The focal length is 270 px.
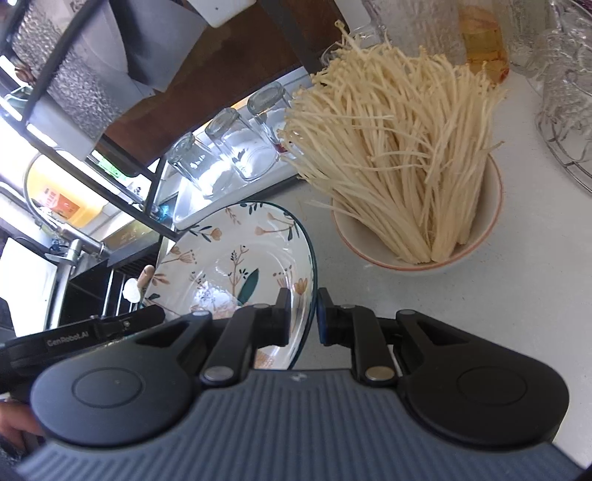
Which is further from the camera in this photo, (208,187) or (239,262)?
(208,187)

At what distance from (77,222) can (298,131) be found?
721 mm

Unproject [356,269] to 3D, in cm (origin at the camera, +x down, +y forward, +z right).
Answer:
(3.4, 23.2, 4.8)

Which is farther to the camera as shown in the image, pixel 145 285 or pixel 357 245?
pixel 145 285

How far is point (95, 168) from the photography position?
341mm

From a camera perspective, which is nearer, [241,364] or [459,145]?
[241,364]

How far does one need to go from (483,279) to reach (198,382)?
0.663 feet

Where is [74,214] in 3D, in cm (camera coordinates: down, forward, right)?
(-4.1, 54.8, -60.2)

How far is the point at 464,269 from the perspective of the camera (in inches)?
7.28

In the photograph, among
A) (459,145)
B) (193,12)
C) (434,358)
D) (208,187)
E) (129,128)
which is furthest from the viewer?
(208,187)

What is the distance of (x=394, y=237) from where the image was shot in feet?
0.58

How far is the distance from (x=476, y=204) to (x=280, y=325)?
14.5 cm

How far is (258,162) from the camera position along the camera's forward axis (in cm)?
35.5

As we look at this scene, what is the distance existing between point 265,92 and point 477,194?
24.5cm

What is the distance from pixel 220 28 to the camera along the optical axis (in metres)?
0.24

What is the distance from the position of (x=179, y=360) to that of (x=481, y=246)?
0.708 ft

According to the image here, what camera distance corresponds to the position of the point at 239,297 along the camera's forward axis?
191mm

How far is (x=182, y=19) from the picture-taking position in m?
0.17

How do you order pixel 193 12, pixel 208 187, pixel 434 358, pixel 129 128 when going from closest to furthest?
1. pixel 434 358
2. pixel 193 12
3. pixel 129 128
4. pixel 208 187

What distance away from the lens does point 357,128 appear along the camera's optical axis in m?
0.16

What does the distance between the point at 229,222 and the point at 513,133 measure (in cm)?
28.7

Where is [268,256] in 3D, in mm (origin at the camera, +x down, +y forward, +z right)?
(19, 190, -22)

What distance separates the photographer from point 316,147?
0.560ft
